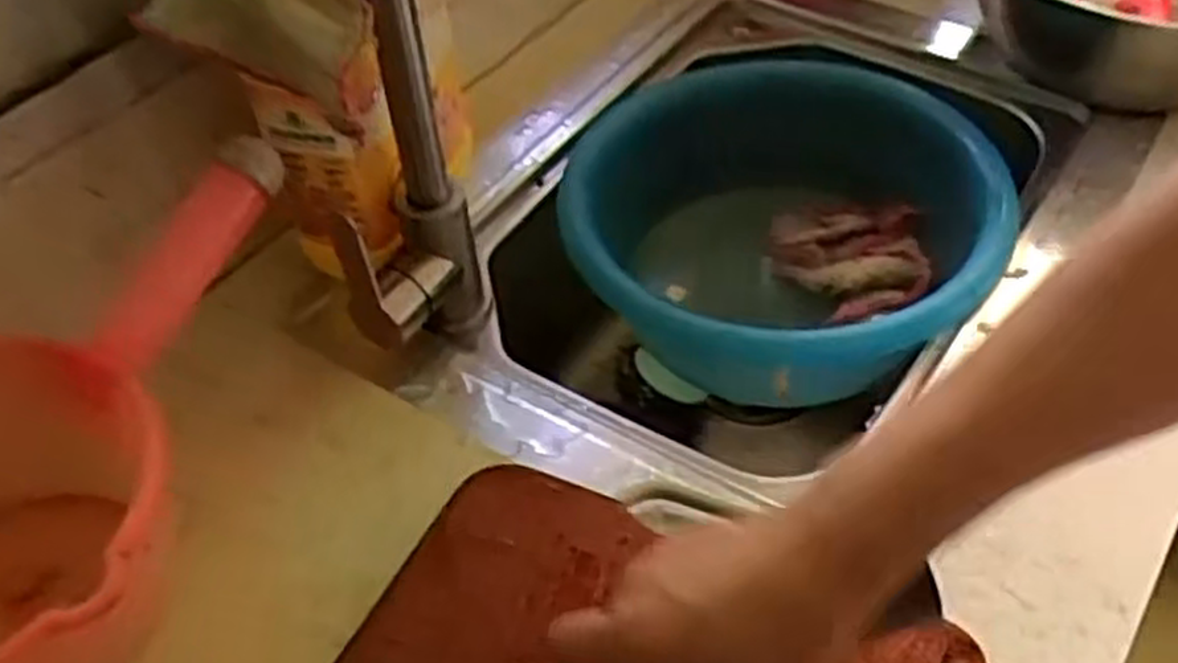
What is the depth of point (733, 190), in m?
0.710
